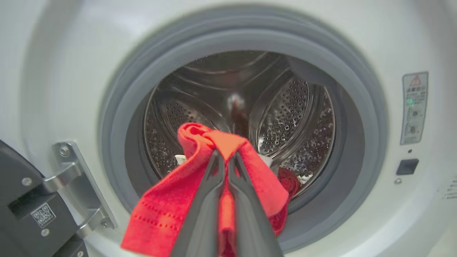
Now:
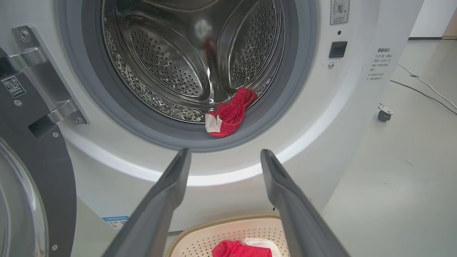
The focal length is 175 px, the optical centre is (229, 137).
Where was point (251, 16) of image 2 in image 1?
[284, 91]
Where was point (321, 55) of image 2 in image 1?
[387, 171]
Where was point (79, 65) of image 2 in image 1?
[115, 175]
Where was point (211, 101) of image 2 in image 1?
hidden
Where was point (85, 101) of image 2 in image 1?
[116, 205]
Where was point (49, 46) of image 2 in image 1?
[88, 159]
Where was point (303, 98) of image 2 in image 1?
[362, 212]
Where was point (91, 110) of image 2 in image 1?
[121, 213]
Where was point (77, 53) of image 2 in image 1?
[115, 166]
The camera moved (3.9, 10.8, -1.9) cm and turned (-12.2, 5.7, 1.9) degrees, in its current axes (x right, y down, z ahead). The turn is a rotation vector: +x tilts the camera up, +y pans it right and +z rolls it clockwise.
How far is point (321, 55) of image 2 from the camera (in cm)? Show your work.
Same point in image 1: (387, 171)
Lens distortion: too large to triangulate
Estimated depth ≈ 24.8 cm
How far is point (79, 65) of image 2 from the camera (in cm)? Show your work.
Same point in image 1: (115, 175)
Lens distortion: too large to triangulate
Estimated depth ≈ 23.0 cm
